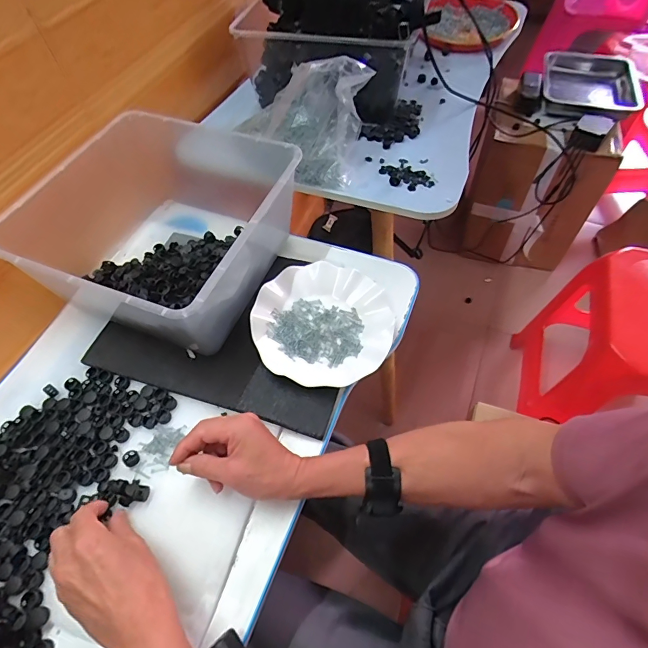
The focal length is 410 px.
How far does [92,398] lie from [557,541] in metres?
0.527

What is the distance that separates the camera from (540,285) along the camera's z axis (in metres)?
1.369

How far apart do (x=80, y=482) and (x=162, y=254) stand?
12.97 inches

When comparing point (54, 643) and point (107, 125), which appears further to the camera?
point (107, 125)

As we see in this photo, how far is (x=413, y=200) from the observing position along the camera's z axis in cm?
61.0

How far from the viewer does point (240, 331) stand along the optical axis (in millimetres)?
549

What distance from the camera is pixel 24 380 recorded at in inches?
21.45

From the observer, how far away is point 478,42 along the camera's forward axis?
33.50 inches

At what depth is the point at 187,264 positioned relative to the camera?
1.959ft

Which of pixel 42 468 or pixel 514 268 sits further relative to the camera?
pixel 514 268

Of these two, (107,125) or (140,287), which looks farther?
(107,125)

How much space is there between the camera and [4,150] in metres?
0.510

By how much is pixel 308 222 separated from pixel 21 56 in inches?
46.89

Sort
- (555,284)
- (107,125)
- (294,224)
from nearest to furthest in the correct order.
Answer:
(107,125) → (555,284) → (294,224)

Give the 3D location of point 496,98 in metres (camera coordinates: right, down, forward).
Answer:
(0.499, -0.653, 1.195)

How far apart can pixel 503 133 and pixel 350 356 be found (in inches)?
36.01

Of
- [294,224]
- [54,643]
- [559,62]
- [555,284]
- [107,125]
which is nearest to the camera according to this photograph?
[54,643]

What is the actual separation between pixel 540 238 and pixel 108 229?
3.887ft

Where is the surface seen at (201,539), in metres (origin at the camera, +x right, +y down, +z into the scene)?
(-0.131, 0.231, 0.444)

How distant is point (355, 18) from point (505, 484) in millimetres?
806

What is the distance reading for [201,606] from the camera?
409 mm

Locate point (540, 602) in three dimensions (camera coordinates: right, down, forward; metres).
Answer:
(0.166, 0.214, 0.317)

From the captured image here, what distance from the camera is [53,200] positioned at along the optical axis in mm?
613
